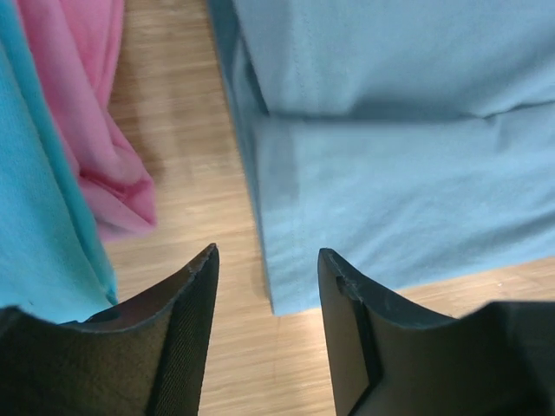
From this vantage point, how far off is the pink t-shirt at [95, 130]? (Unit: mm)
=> approx. 116 millimeters
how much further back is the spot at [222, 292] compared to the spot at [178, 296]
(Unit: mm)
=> approx. 136 millimeters
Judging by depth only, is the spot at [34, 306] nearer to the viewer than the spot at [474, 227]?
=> yes
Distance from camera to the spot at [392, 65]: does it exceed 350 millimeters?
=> no
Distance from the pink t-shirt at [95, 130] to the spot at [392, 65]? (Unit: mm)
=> approx. 127 millimeters
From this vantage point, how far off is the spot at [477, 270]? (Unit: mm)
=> approx. 259 millimeters
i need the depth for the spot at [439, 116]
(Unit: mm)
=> approx. 174 millimeters
